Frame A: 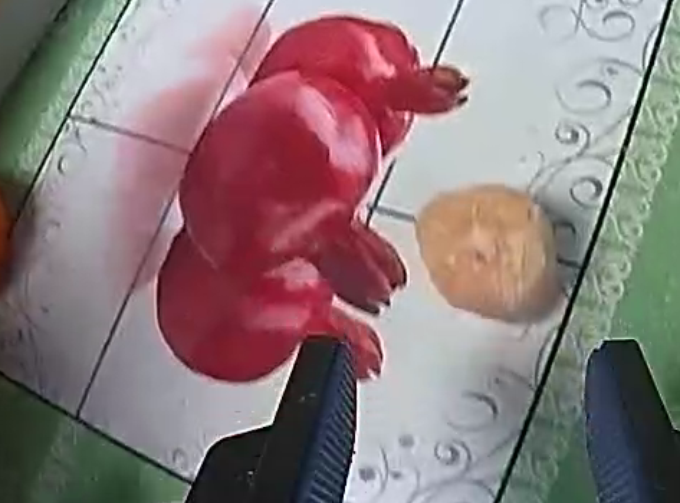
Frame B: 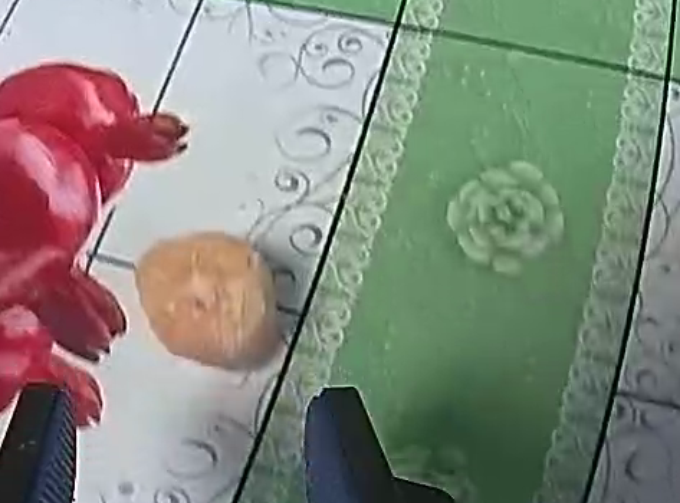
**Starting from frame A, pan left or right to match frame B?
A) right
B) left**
A

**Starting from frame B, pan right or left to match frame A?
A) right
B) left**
B

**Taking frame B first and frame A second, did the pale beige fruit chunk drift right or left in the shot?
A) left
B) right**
B

